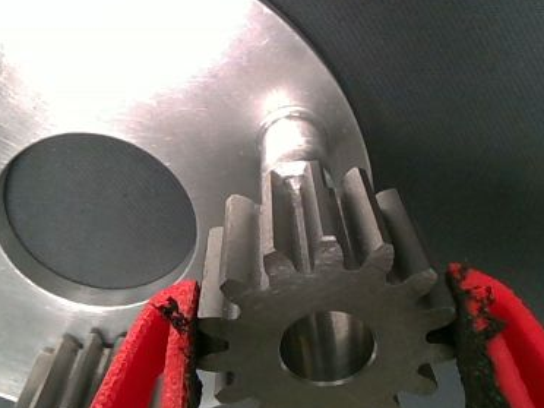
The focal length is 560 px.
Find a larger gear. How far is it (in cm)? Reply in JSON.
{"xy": [326, 299], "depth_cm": 8.1}
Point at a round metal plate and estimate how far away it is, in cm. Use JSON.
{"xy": [66, 31], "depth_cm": 11.7}
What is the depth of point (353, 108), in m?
0.133
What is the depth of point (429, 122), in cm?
13.5
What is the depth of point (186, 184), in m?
0.133
